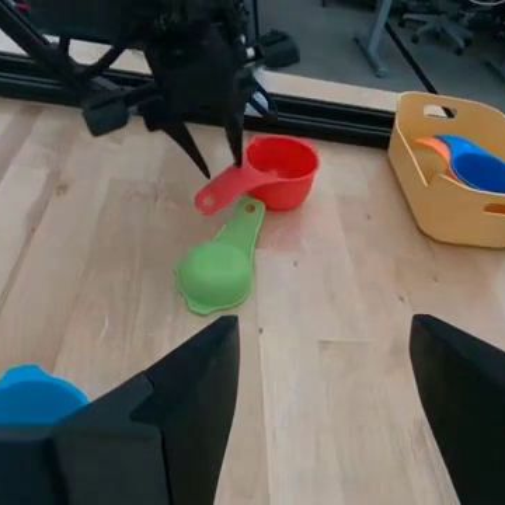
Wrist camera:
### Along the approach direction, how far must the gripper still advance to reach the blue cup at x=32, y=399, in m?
0.114 m

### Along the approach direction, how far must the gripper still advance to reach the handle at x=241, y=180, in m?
0.315 m

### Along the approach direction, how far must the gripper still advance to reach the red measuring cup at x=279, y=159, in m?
0.382 m

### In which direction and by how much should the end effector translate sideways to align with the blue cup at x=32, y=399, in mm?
left 150 mm

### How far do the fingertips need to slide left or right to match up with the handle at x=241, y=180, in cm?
left 4.5 cm

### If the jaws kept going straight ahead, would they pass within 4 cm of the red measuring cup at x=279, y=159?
yes

